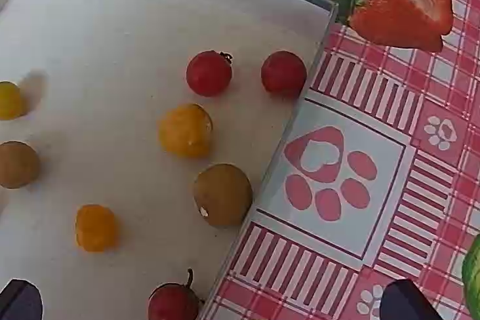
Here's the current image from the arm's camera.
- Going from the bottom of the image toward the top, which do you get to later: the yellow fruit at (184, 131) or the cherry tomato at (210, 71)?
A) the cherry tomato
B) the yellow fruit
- A
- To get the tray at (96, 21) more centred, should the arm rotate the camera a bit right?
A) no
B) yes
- A
